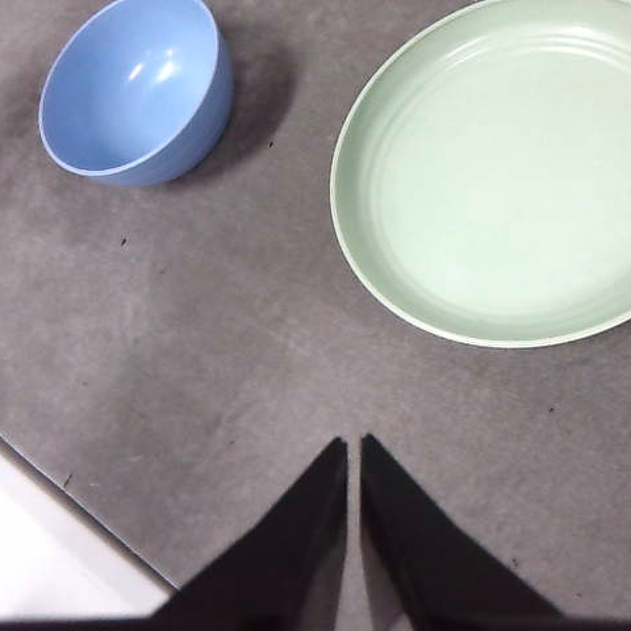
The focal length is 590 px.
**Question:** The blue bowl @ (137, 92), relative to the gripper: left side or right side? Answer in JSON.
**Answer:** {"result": "left"}

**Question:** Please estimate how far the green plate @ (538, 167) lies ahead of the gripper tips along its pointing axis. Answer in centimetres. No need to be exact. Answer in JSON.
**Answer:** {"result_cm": 22}

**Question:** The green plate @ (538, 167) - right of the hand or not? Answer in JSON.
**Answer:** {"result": true}

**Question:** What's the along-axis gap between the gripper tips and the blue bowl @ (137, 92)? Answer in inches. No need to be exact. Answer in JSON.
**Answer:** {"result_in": 14}

